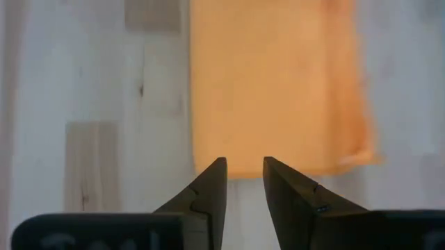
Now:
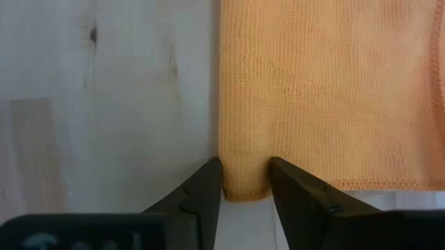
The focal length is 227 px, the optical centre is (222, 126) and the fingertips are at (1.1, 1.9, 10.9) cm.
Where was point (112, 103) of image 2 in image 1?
[147, 124]
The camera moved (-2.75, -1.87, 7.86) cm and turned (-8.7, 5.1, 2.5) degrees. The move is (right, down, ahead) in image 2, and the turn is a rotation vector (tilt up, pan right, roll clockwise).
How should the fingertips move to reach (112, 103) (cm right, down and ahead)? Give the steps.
Match in image 1: (147, 124)
Lens distortion: small, but the point shifts too little to triangulate reliably
Depth by eye ≈ 9.5 cm
Right of the camera = (x − centre x) × depth / focal length = (112 − 222) × 9.5 / 227 = -4.6 cm
Down from the camera = (y − centre y) × depth / focal length = (103 − 126) × 9.5 / 227 = -1.0 cm
From the fingertips = (right, down, depth) − fingertips = (-4.6, -1.0, 9.5) − (1.1, 1.9, 10.9) = (-5.7, -2.9, -1.4) cm
Between the fingers? no
